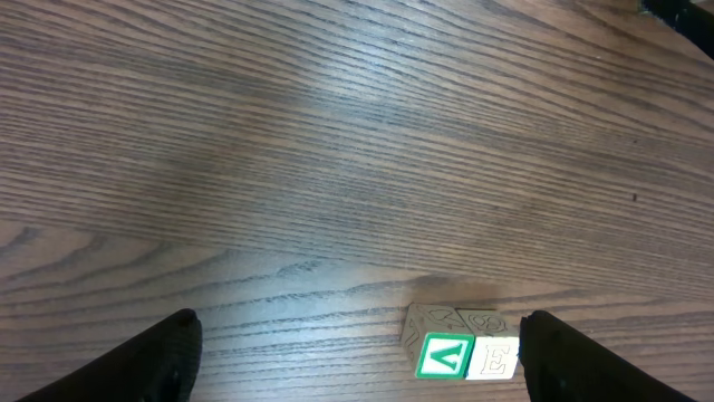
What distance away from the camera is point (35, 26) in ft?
0.511

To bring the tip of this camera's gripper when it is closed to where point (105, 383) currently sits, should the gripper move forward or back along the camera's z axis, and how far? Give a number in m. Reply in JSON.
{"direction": "back", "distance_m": 0.035}

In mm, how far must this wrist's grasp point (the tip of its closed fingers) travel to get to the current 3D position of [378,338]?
144

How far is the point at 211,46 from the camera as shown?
169 millimetres

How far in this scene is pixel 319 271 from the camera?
20.9 cm

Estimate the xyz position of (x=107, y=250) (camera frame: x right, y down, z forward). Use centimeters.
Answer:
(-13.1, 2.5, 18.6)

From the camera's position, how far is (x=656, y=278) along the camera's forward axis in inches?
10.00

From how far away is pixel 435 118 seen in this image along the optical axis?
196 mm

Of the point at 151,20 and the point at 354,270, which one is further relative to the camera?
the point at 354,270

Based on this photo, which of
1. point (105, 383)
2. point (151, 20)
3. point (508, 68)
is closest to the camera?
point (105, 383)

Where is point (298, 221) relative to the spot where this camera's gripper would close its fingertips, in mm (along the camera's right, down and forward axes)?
(-32, -23, 104)

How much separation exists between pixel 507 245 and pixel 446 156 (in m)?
0.071

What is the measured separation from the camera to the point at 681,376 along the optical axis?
286 mm

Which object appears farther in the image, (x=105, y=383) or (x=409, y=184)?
(x=409, y=184)

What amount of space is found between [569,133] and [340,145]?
0.444ft

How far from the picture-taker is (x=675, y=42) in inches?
8.19

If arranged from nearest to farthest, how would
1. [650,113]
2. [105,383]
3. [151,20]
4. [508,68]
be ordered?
[105,383], [151,20], [508,68], [650,113]

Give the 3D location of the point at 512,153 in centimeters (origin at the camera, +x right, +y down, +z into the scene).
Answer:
(8.9, -2.8, 20.9)

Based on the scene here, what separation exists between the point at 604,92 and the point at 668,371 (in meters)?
0.233

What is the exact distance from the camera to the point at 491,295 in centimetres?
23.4

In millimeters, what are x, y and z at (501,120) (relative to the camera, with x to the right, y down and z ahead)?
(80, -46, 203)

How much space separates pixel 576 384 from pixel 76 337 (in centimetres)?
23.7

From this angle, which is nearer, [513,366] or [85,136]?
[85,136]

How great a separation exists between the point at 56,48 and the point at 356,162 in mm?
145

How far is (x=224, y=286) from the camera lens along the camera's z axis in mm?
202

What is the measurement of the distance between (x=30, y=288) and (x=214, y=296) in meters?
0.091

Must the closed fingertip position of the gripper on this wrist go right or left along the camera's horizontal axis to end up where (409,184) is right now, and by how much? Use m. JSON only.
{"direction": "right", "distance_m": 0.029}
